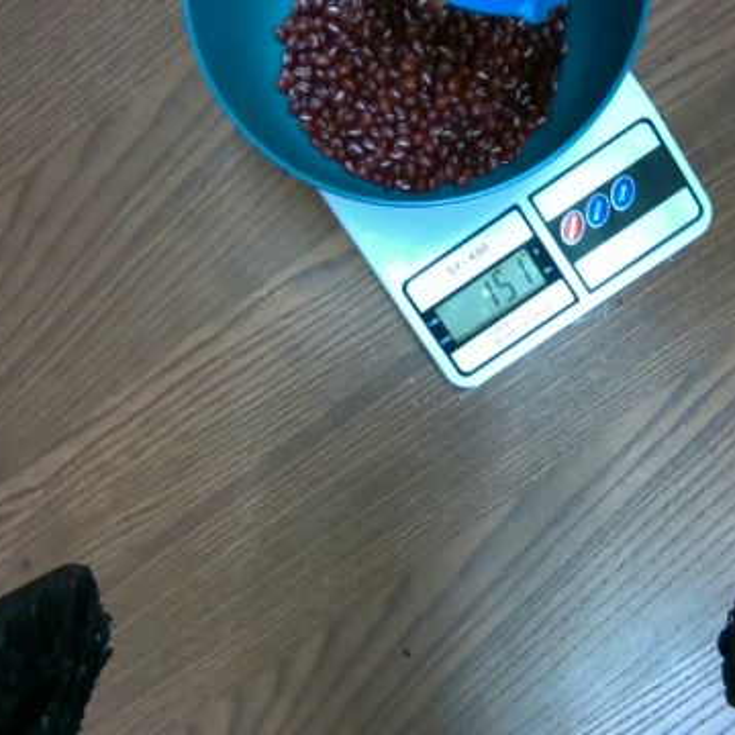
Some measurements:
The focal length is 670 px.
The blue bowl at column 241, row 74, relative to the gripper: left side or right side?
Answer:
Left.
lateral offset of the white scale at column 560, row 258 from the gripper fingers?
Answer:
Right 6.4 cm.
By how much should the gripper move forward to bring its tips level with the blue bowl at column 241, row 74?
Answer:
22.1 cm.
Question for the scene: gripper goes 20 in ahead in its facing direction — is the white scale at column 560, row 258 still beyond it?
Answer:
Nope.
